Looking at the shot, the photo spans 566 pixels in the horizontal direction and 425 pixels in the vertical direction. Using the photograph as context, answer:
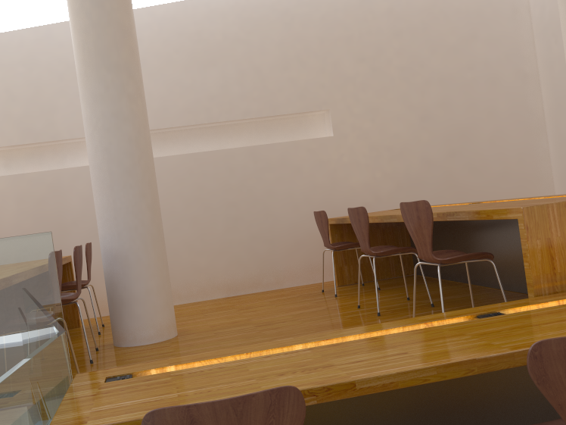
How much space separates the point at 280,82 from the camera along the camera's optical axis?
21.1ft

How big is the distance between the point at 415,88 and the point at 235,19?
6.17 ft

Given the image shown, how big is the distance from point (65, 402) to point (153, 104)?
445 centimetres

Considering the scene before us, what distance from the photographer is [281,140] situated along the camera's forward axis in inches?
261

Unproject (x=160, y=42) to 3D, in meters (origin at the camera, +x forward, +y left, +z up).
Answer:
(6.22, 1.15, 1.58)

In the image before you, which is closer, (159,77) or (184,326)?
(184,326)

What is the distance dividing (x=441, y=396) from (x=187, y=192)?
3.93 meters

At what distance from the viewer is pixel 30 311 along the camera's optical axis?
2.46 meters

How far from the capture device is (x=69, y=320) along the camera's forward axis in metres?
5.50

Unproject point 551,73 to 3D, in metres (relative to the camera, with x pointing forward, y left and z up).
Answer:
(6.76, -2.65, 1.38)

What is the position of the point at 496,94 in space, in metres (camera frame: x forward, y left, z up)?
(6.86, -2.14, 1.19)

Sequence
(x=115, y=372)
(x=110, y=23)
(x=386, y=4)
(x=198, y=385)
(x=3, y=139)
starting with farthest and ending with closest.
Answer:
(x=386, y=4) → (x=3, y=139) → (x=110, y=23) → (x=115, y=372) → (x=198, y=385)

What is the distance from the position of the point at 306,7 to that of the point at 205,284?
2.82 meters

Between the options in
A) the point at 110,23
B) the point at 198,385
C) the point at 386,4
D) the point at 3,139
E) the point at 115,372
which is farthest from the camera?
the point at 386,4

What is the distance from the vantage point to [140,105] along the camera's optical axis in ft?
14.4

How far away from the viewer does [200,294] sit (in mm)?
6235

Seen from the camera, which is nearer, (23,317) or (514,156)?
(23,317)

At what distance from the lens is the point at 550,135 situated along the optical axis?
22.6 feet

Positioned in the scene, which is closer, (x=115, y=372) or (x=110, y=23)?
(x=115, y=372)

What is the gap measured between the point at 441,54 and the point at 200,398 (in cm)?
557

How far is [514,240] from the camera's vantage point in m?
4.37

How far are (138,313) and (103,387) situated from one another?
82.0 inches

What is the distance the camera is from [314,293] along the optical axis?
5715 millimetres
